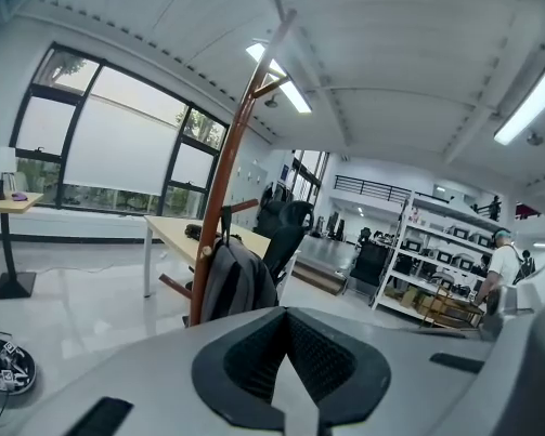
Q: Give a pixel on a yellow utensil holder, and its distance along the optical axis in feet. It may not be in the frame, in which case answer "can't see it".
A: can't see it
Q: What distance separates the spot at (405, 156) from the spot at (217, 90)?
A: 11.4 ft
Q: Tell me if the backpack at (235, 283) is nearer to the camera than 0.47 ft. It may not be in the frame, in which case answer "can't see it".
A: no
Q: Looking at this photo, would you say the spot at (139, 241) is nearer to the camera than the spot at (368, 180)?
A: yes
